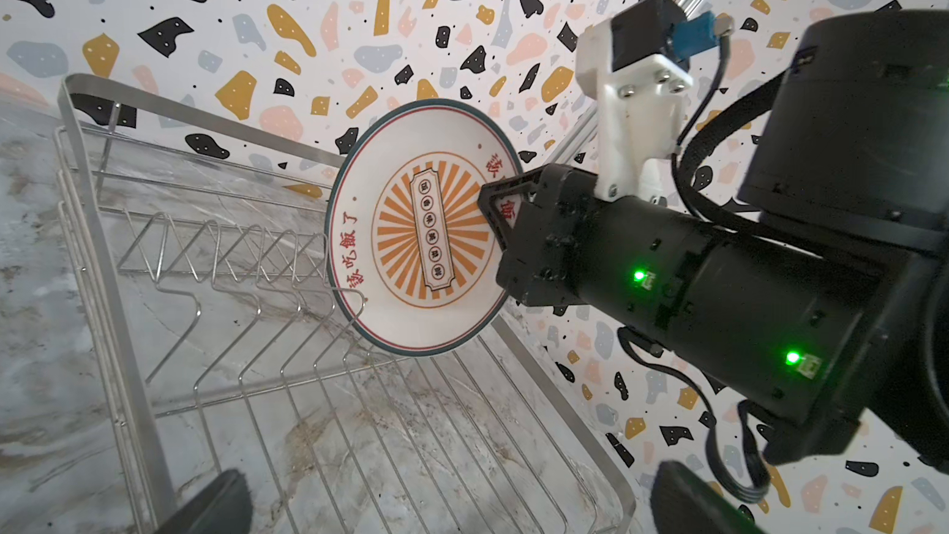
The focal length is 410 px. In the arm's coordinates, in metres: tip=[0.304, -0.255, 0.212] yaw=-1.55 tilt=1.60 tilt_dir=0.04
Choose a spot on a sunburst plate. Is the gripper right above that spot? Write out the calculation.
Sunburst plate: pixel (422, 240)
Going straight down, the gripper lands: below the image
Error right in the image ≈ 0.008 m
Error up in the image ≈ 0.232 m
Image right, in the arm's axes = (cos(yaw), sin(yaw)) = (cos(-1.55), sin(-1.55)) = (0.021, -1.000)
Image up, in the arm's axes = (-sin(yaw), cos(yaw)) = (1.000, 0.021)
Move = error right · image right + error up · image up = 0.008 · (0.021, -1.000) + 0.232 · (1.000, 0.021) = (0.232, -0.003) m
Goal = tip + move = (0.304, -0.255) + (0.232, -0.003) = (0.536, -0.258) m
Length of the move = √(0.232² + (-0.003)²) = 0.232 m
Lined up (within 0.02 m)? 0.232 ≥ 0.02, so no
